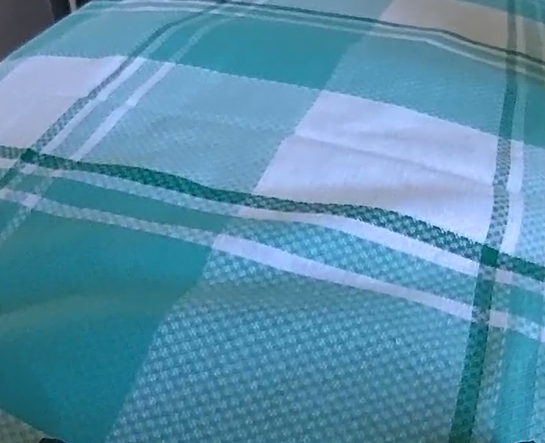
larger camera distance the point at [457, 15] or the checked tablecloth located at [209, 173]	point at [457, 15]
